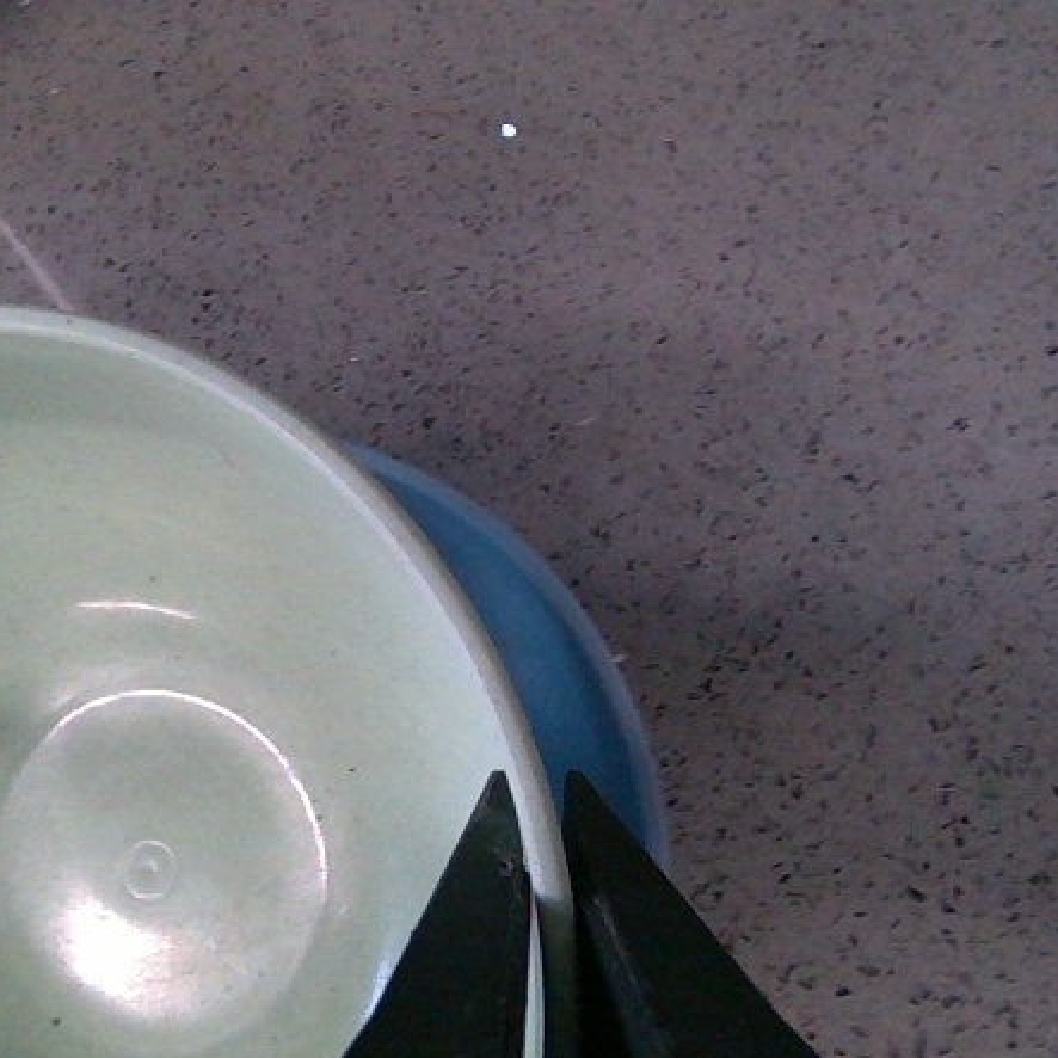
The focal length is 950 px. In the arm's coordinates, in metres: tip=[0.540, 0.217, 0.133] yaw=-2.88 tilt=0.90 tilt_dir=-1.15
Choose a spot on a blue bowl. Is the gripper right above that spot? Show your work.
Blue bowl: pixel (581, 710)
Spot straight below the gripper: (505, 798)
Error right in the picture ≈ 0.007 m
Error up in the picture ≈ 0.022 m
Picture right, in the arm's axes = (cos(yaw), sin(yaw)) = (cos(-2.88), sin(-2.88)) = (-0.966, -0.259)
Picture up, in the arm's axes = (-sin(yaw), cos(yaw)) = (0.259, -0.966)
Move = error right * picture right + error up * picture up = 0.007 * (-0.966, -0.259) + 0.022 * (0.259, -0.966) = (-0.001, -0.023) m
Goal = tip + move = (0.540, 0.217) + (-0.001, -0.023) = (0.539, 0.194) m
Length of the move = sqrt((-0.001)^2 + (-0.023)^2) = 0.023 m
Lined up (within 0.02 m)? 0.023 >= 0.02, so no
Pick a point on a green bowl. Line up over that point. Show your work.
Green bowl: pixel (91, 722)
Spot straight below the gripper: (505, 798)
Error right in the picture ≈ -0.064 m
Error up in the picture ≈ 0.015 m
Picture right, in the arm's axes = (cos(yaw), sin(yaw)) = (cos(-2.88), sin(-2.88)) = (-0.966, -0.259)
Picture up, in the arm's axes = (-sin(yaw), cos(yaw)) = (0.259, -0.966)
Move = error right * picture right + error up * picture up = -0.064 * (-0.966, -0.259) + 0.015 * (0.259, -0.966) = (0.066, 0.002) m
Goal = tip + move = (0.540, 0.217) + (0.066, 0.002) = (0.606, 0.219) m
Length of the move = sqrt(0.066^2 + 0.002^2) = 0.066 m
Lined up before the move (within 0.02 m)? 0.066 >= 0.02, so no
